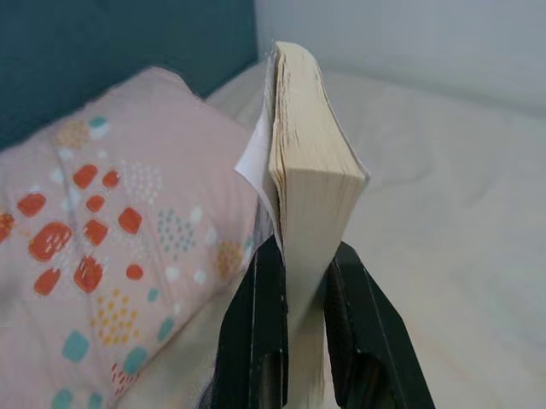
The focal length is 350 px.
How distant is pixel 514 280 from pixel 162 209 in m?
0.478

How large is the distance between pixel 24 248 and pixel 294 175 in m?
0.402

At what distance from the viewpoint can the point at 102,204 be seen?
16.36 inches

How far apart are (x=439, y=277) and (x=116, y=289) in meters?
0.415

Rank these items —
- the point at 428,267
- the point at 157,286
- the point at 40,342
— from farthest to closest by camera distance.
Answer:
the point at 428,267, the point at 157,286, the point at 40,342

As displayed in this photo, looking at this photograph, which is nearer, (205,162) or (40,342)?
(40,342)

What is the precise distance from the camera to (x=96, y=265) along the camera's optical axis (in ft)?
1.258

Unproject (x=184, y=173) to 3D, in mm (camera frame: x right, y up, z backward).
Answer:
(-122, 38, -477)

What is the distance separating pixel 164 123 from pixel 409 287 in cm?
42.3

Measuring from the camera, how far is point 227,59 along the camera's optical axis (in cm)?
85.5

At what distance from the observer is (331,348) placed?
0.080 metres

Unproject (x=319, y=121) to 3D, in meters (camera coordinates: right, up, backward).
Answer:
(0.013, 0.022, -0.096)

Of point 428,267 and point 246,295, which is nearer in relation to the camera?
point 246,295

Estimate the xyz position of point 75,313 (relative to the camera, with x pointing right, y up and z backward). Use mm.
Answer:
(-207, -118, -360)

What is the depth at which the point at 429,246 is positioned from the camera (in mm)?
510

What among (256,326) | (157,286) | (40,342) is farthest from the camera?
(157,286)

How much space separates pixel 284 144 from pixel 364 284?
0.037m

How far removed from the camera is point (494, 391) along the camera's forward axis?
37.5cm

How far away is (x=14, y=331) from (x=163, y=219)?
184mm

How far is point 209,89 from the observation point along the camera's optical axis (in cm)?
83.3

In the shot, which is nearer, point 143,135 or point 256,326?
point 256,326

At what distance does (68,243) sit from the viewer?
384 millimetres

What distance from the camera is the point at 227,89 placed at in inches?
33.55
